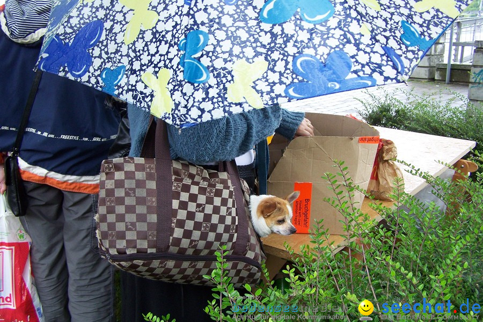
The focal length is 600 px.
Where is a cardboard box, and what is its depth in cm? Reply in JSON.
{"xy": [319, 161], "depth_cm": 183.3}
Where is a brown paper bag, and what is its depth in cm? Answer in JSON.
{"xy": [384, 171], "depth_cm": 203.3}
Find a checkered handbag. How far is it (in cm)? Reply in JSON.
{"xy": [175, 217], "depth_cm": 162.8}
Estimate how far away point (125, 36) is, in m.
1.511
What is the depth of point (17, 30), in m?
1.936
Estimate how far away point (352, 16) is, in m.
1.394
